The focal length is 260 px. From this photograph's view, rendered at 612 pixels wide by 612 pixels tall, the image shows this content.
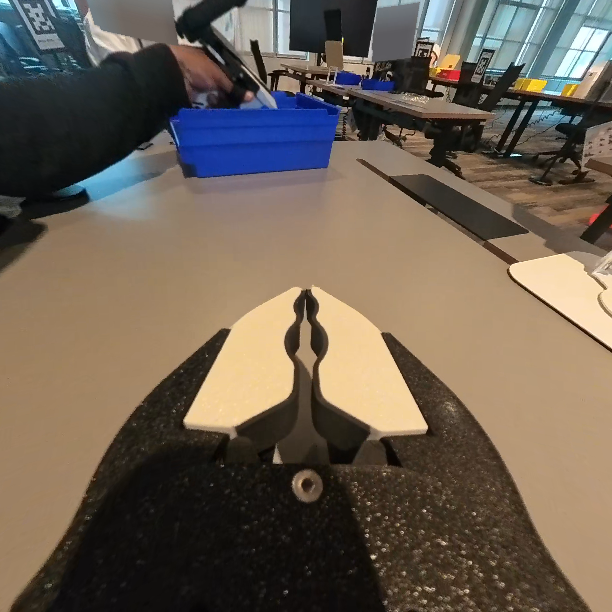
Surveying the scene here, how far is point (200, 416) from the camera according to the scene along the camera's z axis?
0.211 ft

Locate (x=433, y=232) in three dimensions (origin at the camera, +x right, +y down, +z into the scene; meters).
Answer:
(0.186, -0.108, 0.376)

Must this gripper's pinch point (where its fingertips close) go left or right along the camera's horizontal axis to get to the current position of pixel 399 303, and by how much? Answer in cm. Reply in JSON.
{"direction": "right", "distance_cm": 9.6}

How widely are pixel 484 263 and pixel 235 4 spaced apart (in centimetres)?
52.6

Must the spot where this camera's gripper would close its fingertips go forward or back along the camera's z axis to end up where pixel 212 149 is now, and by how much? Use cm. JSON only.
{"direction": "forward", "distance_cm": 29.1}

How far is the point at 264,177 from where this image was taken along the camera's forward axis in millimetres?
485

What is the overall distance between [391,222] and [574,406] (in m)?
0.29

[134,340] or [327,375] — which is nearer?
[327,375]

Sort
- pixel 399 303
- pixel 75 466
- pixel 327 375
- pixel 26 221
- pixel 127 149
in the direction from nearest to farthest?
pixel 327 375 → pixel 75 466 → pixel 399 303 → pixel 26 221 → pixel 127 149

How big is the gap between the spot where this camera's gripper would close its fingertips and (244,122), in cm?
41.8

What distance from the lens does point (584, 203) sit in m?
2.71

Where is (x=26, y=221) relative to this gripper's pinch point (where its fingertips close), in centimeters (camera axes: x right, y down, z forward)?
(-35.3, -9.7, 18.2)

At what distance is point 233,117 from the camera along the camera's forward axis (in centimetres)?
41.2

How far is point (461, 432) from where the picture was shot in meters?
0.06

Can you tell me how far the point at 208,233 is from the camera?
0.33m

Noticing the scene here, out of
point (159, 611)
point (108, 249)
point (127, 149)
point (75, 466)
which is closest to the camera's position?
point (159, 611)

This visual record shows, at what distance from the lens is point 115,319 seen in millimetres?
225

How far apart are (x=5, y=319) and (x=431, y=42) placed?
5205 millimetres

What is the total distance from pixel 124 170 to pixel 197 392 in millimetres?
565

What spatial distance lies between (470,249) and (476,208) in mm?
156

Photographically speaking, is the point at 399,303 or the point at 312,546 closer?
the point at 312,546

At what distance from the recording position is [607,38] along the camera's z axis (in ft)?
15.68

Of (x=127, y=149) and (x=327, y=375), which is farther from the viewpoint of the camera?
(x=127, y=149)

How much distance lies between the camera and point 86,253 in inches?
11.28

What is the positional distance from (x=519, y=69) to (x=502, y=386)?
11.019ft

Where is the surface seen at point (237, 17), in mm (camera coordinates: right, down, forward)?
(-1213, -5141, 4578)

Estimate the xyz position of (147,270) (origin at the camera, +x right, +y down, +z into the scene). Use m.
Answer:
(-0.169, -0.038, 0.274)
